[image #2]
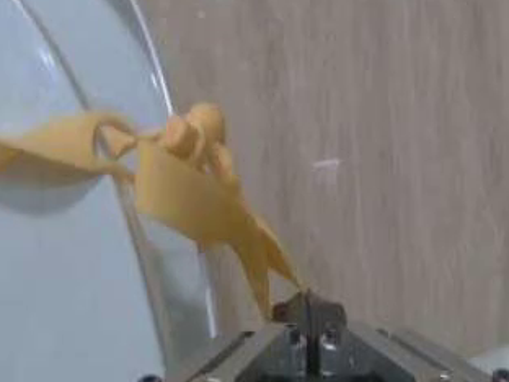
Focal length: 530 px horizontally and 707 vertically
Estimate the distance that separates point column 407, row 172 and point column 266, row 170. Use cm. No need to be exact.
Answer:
15 centimeters
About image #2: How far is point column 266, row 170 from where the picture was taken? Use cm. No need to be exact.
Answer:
57 centimeters
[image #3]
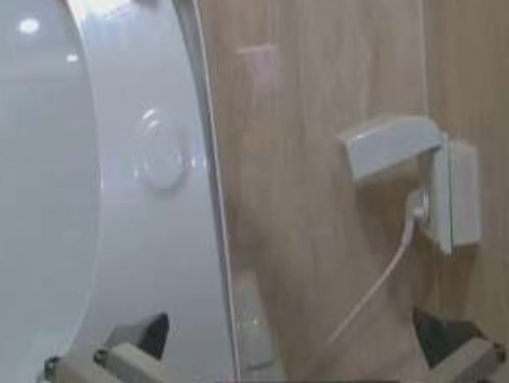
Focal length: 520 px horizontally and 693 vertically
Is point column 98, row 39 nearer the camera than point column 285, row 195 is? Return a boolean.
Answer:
true
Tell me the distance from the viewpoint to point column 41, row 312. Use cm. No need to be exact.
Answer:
43 centimeters
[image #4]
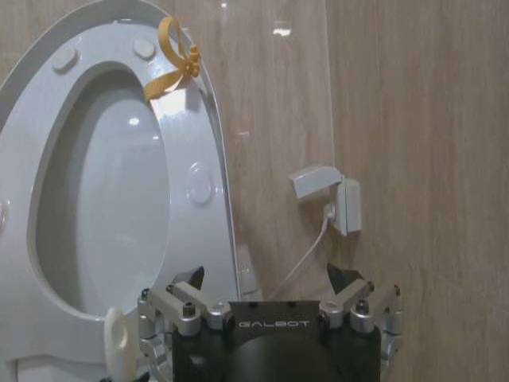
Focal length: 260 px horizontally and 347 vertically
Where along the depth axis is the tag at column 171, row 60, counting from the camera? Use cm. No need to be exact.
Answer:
37 centimeters
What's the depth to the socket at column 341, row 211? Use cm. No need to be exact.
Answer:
61 centimeters
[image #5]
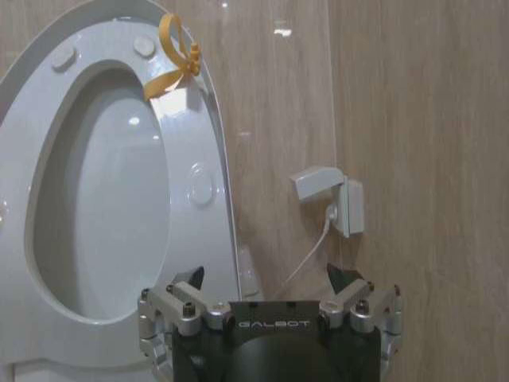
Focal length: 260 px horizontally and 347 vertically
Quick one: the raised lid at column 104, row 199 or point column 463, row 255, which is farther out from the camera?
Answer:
the raised lid at column 104, row 199
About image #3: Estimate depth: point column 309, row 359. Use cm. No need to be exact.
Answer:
73 centimeters
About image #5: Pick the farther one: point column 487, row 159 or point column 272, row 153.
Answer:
point column 272, row 153
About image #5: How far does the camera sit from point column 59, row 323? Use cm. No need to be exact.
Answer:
35 centimeters
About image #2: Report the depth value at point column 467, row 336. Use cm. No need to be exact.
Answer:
53 centimeters
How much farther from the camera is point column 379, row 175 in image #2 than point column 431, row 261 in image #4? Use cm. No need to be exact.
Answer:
17 centimeters
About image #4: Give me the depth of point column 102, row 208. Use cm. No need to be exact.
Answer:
42 centimeters
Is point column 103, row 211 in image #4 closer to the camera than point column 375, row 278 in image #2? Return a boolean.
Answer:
true
